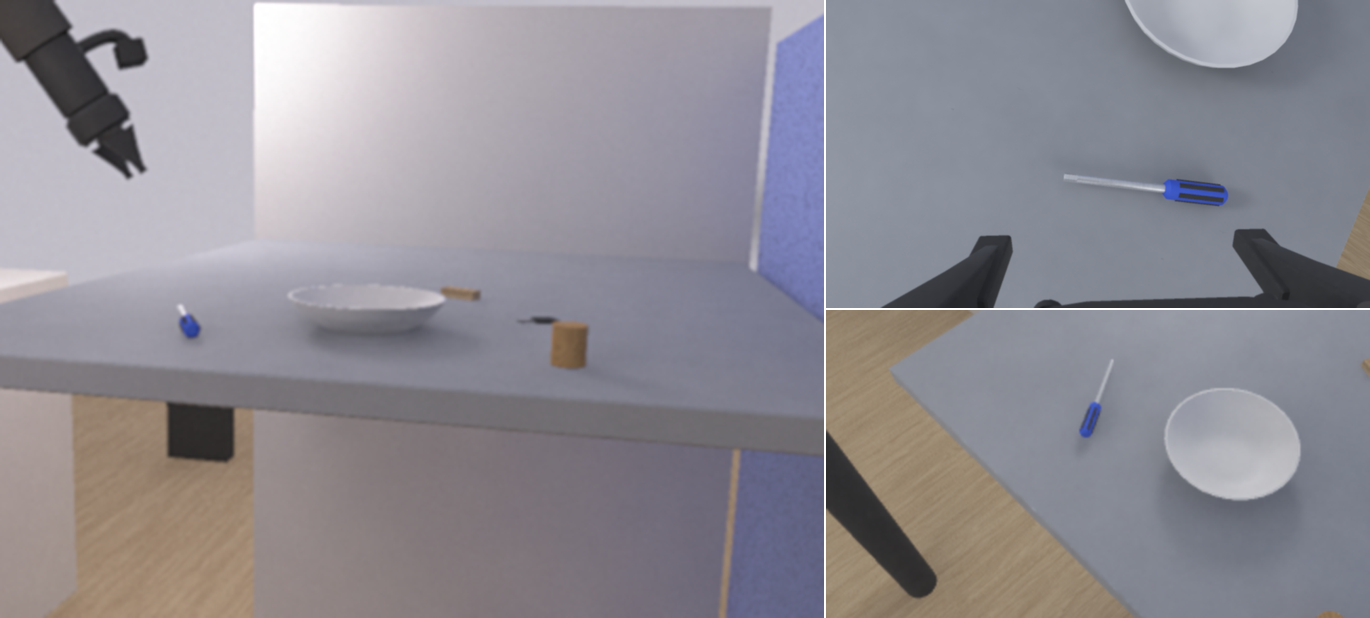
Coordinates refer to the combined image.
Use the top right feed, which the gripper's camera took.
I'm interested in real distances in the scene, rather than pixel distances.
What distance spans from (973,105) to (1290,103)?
278mm

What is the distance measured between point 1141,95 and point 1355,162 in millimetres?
202

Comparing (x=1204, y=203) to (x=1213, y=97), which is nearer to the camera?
(x=1204, y=203)

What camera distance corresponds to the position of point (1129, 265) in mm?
245

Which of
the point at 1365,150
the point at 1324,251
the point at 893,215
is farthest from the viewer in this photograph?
the point at 1365,150

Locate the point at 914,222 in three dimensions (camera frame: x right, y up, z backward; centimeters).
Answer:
(-13.1, -4.9, -23.3)

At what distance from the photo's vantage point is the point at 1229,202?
0.877 ft

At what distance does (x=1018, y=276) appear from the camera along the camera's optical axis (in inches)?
9.20

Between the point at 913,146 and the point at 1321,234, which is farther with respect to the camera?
the point at 1321,234

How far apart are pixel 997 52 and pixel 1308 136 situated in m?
0.282

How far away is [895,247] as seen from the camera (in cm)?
22.8

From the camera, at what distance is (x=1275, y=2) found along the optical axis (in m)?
0.297

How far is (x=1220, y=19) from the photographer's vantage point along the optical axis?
305 millimetres

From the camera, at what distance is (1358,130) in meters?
0.300

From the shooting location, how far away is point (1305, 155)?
0.287 meters

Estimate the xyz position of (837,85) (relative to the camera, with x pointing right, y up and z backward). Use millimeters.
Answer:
(-199, 52, -249)

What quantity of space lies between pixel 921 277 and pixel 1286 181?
0.969 ft

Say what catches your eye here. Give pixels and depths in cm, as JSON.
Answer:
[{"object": "screwdriver", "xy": [1167, 189], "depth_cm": 24.9}]
